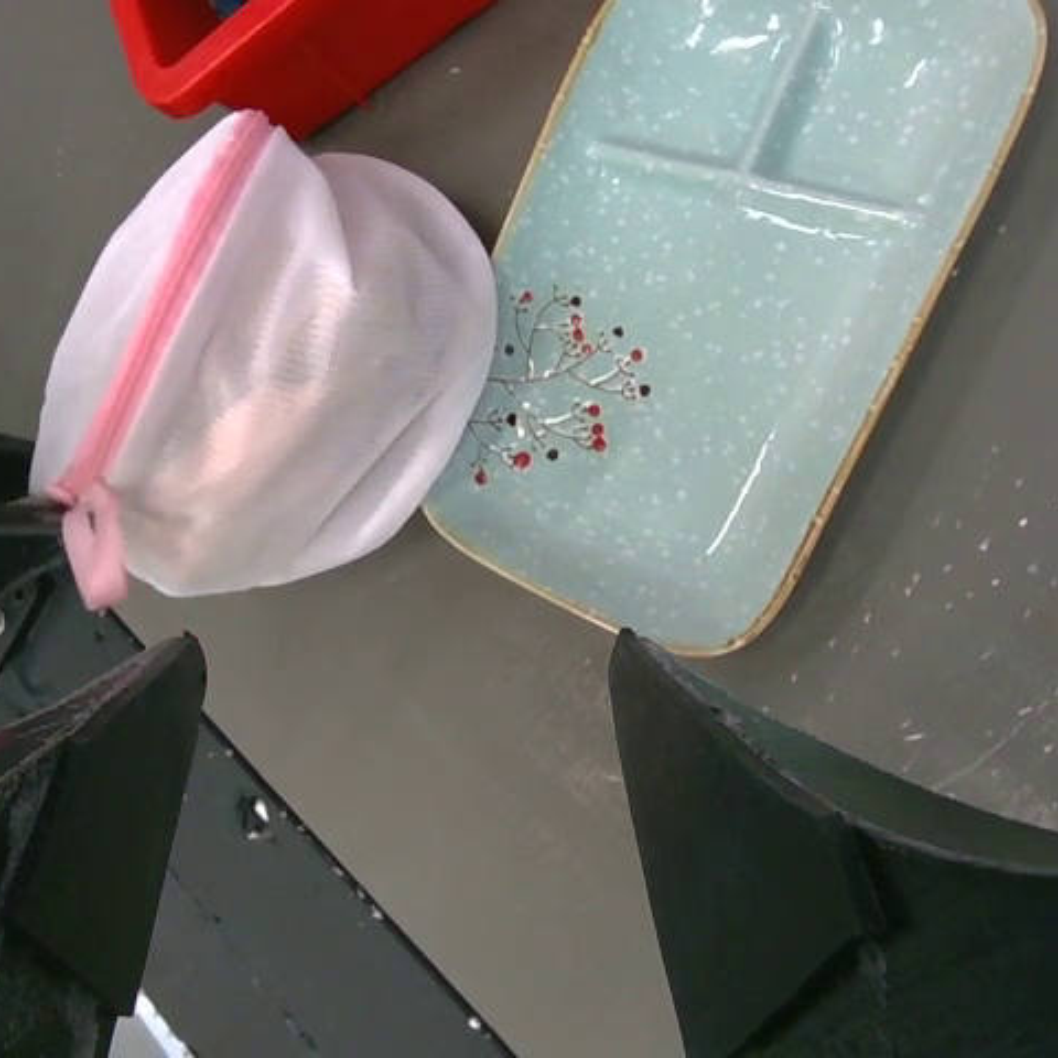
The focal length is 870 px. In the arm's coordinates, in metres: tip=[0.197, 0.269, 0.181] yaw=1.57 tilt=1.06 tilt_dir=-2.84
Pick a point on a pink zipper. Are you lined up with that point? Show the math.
Pink zipper: pixel (91, 519)
Where the gripper would land if lowered vertically: (639, 645)
Error right in the image ≈ -0.119 m
Error up in the image ≈ 0.034 m
Image right, in the arm's axes = (cos(yaw), sin(yaw)) = (cos(1.57), sin(1.57)) = (0.001, 1.000)
Image up, in the arm's axes = (-sin(yaw), cos(yaw)) = (-1.000, 0.001)
Move = error right × image right + error up × image up = -0.119 × (0.001, 1.000) + 0.034 × (-1.000, 0.001) = (-0.034, -0.119) m
Target = tip + move = (0.197, 0.269) + (-0.034, -0.119) = (0.163, 0.150) m
Length of the move = √((-0.034)² + (-0.119)²) = 0.124 m
Lined up (within 0.02 m)? 0.124 ≥ 0.02, so no
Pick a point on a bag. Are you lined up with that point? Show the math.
Bag: pixel (267, 380)
Where the gripper would land if lowered vertically: (639, 645)
Error right in the image ≈ -0.072 m
Error up in the image ≈ 0.072 m
Image right, in the arm's axes = (cos(yaw), sin(yaw)) = (cos(1.57), sin(1.57)) = (0.001, 1.000)
Image up, in the arm's axes = (-sin(yaw), cos(yaw)) = (-1.000, 0.001)
Move = error right × image right + error up × image up = -0.072 × (0.001, 1.000) + 0.072 × (-1.000, 0.001) = (-0.072, -0.072) m
Target = tip + move = (0.197, 0.269) + (-0.072, -0.072) = (0.125, 0.197) m
Length of the move = √((-0.072)² + (-0.072)²) = 0.102 m
Lined up (within 0.02 m)? 0.102 ≥ 0.02, so no
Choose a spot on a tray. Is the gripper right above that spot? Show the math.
Tray: pixel (752, 192)
Where the gripper would land if lowered vertically: (639, 645)
Error right in the image ≈ 0.044 m
Error up in the image ≈ 0.146 m
Image right, in the arm's axes = (cos(yaw), sin(yaw)) = (cos(1.57), sin(1.57)) = (0.001, 1.000)
Image up, in the arm's axes = (-sin(yaw), cos(yaw)) = (-1.000, 0.001)
Move = error right × image right + error up × image up = 0.044 × (0.001, 1.000) + 0.146 × (-1.000, 0.001) = (-0.146, 0.044) m
Target = tip + move = (0.197, 0.269) + (-0.146, 0.044) = (0.051, 0.313) m
Length of the move = √((-0.146)² + 0.044²) = 0.152 m
Lined up (within 0.02 m)? 0.152 ≥ 0.02, so no
